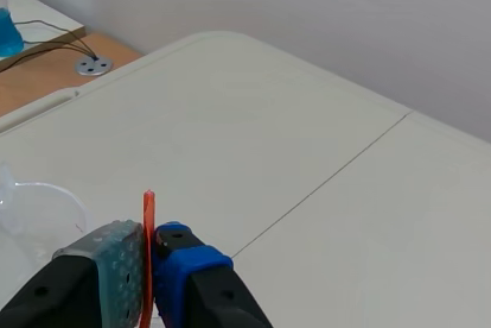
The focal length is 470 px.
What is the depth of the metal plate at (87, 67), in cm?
95.3
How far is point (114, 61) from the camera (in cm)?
95.0
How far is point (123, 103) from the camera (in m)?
0.478
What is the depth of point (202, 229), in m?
0.373
